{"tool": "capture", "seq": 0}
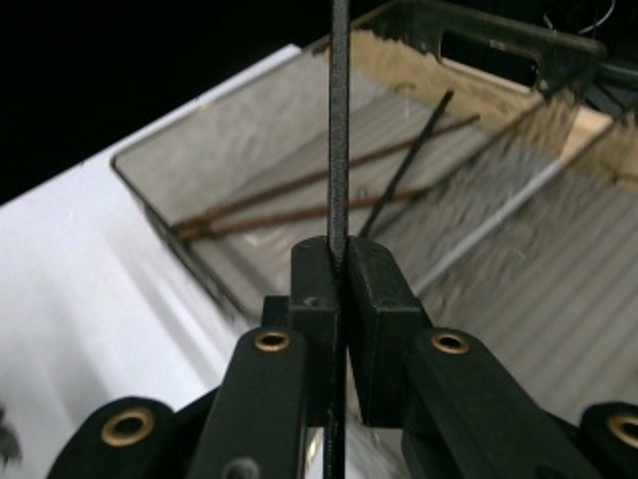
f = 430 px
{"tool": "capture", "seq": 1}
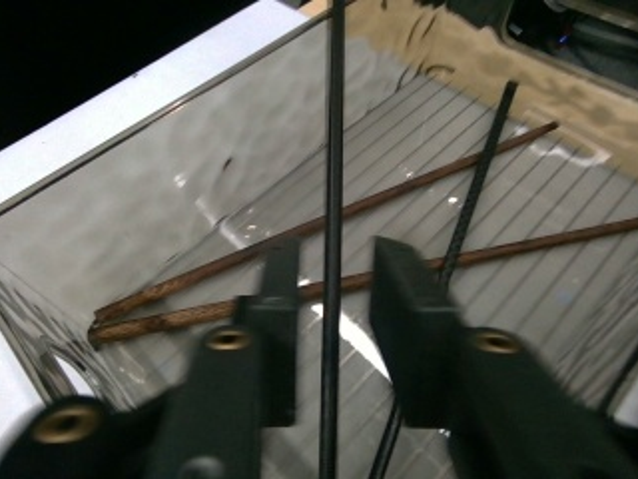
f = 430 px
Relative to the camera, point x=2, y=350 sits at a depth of 18.1 centimetres.
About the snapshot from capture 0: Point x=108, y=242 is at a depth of 31.1 centimetres.
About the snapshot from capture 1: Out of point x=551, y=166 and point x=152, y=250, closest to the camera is point x=152, y=250.
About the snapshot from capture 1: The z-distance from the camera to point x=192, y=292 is 19.2 centimetres.
